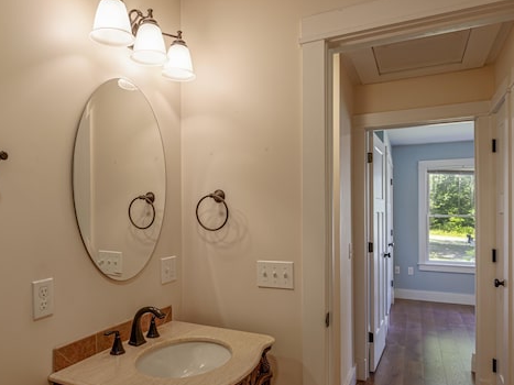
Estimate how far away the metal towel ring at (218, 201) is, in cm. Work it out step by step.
Opposite edges: (215, 189), (215, 232)
Physical span ≈ 19.7 cm
Span in pixels = 232 − 189 = 43 px
Focal length ≈ 370 px
Depth = focal length × physical span ÷ span in pixels = 370 × 19.7 ÷ 43 = 169.5 cm
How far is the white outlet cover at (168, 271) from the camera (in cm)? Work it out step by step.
Opposite edges: (168, 256), (168, 283)
Physical span ≈ 12.7 cm
Span in pixels = 283 − 256 = 27 px
Depth = focal length × physical span ÷ span in pixels = 370 × 12.7 ÷ 27 = 174.0 cm
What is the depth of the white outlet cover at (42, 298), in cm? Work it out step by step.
Opposite edges: (42, 279), (42, 318)
Physical span ≈ 12.4 cm
Span in pixels = 318 − 279 = 39 px
Depth = focal length × physical span ÷ span in pixels = 370 × 12.4 ÷ 39 = 117.6 cm
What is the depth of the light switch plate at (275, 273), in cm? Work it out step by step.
Opposite edges: (256, 274), (293, 274)
Physical span ≈ 16.3 cm
Span in pixels = 293 − 256 = 37 px
Depth = focal length × physical span ÷ span in pixels = 370 × 16.3 ÷ 37 = 163.0 cm
